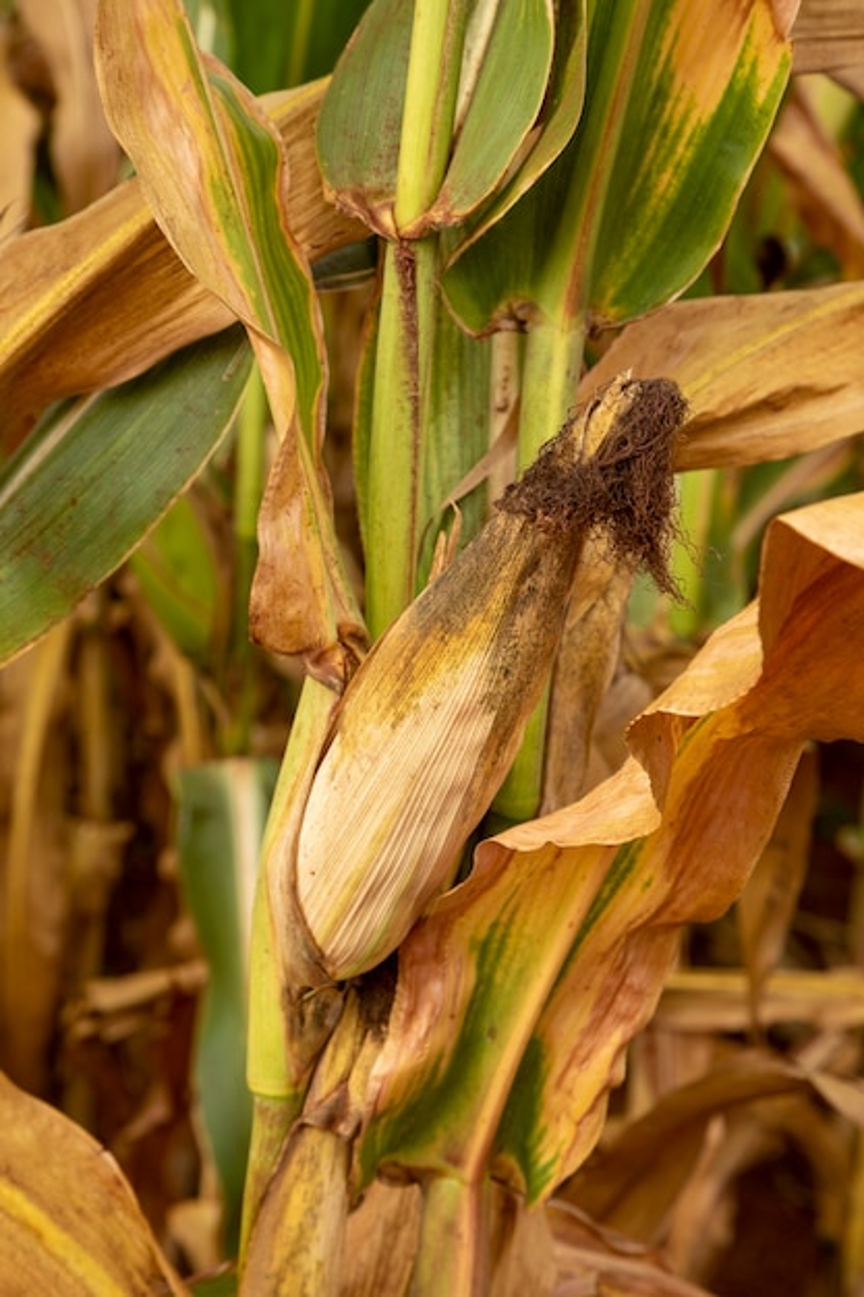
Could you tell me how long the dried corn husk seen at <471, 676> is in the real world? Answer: 222 mm.
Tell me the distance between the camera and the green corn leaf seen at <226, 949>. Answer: 1134 mm.
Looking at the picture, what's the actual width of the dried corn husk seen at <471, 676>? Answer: 55 mm.
